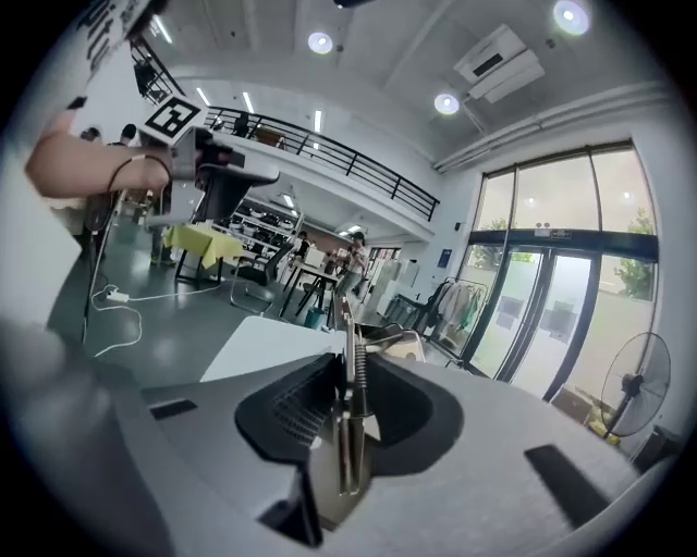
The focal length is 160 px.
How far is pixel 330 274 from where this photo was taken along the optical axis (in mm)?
2475

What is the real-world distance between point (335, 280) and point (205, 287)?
1823 mm

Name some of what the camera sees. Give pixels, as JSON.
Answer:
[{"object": "container", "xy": [401, 345]}]

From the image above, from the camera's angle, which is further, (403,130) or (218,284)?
(403,130)

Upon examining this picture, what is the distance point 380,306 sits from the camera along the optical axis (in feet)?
14.81

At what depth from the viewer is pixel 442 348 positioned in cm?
294.6

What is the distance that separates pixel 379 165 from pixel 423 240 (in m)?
2.36

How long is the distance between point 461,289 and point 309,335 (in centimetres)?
299.6

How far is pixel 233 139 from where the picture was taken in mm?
2695

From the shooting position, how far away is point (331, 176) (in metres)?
3.29

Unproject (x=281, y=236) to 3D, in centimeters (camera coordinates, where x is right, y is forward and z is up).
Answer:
(-159.2, 366.4, 84.4)

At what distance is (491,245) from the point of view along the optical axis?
2645mm

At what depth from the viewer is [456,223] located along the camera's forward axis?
333.8cm

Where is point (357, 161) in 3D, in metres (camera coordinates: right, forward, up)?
(0.216, 3.601, 2.743)

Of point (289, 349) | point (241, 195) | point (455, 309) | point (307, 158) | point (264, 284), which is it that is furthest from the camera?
point (307, 158)

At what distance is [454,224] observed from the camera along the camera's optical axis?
3427mm

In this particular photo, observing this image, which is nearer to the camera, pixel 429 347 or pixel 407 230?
pixel 429 347

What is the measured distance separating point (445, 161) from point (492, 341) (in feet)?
14.61
